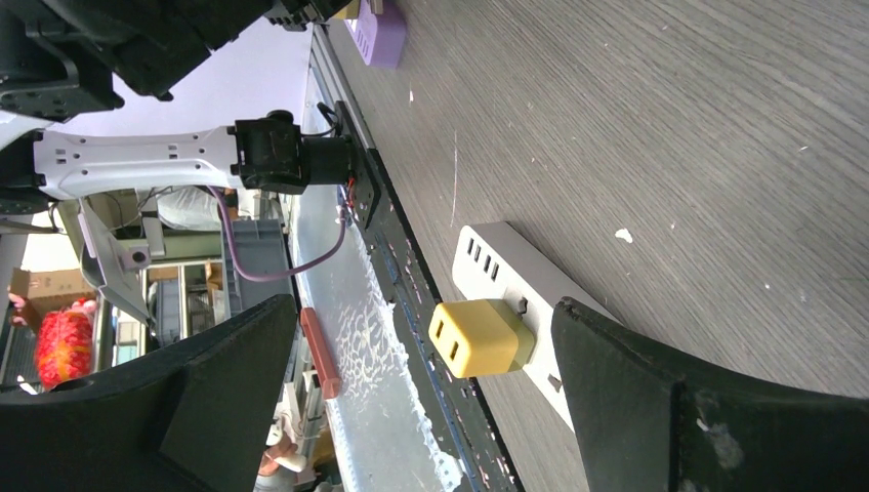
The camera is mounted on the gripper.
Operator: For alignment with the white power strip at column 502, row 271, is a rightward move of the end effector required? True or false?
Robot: True.
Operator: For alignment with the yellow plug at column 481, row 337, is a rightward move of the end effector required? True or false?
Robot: True.
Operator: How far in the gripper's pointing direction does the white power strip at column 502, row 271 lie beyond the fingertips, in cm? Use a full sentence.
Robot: The white power strip at column 502, row 271 lies ahead of the gripper tips, along the gripper axis, by 8.1 cm.
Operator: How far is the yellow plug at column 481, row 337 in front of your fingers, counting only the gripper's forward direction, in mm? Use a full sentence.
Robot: Ignoring sideways offset, the yellow plug at column 481, row 337 is ahead of the fingertips along the gripper's axis by 31 mm.
